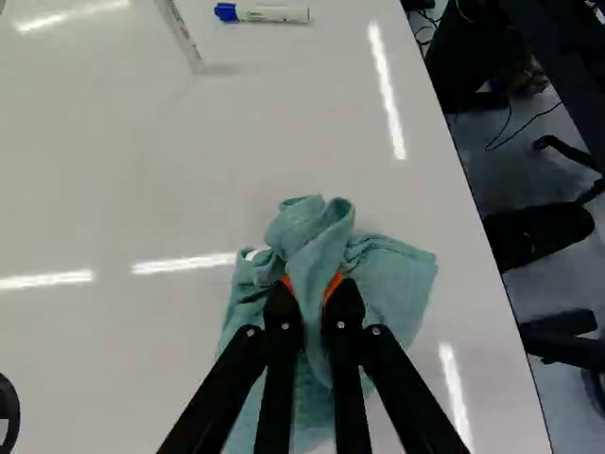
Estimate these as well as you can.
Question: depth of the spot at (228,211) relative to the spot at (455,439), how much more
(in inches)
Answer: 6.0 in

Question: When you look at this picture and think about how far things are from the camera, which would you say is nearer, the spot at (164,193) or the spot at (222,361)?
Answer: the spot at (222,361)

Question: Give me the depth of the spot at (520,296). (in inches)
Answer: 37.7 in

Question: How far apart, point to point, are the spot at (87,300) and the spot at (222,361) in inches?
Answer: 7.9 in

Question: Depth of the spot at (75,223) from the viewer in inches?
Answer: 9.0 in

Question: So how far away from us is the spot at (87,300) in this picture in inches?
Answer: 8.3 in

Question: How far is the spot at (164,193) to the spot at (520,296) in inches?
Answer: 51.8 in

